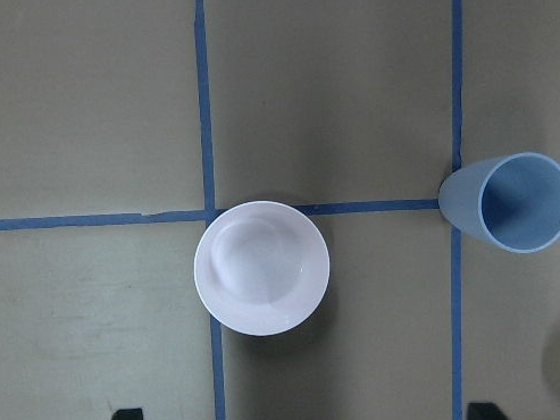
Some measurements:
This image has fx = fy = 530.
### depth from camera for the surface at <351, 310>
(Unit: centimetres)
Depth: 51.6 cm.

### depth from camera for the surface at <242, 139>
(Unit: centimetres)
Depth: 49.2 cm.

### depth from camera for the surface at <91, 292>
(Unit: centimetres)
Depth: 48.7 cm.

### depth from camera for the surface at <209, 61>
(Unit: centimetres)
Depth: 48.3 cm.

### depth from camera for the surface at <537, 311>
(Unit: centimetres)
Depth: 53.7 cm.

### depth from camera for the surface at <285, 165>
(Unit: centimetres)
Depth: 49.8 cm.

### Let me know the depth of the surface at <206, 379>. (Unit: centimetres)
It's 50.5 cm away.

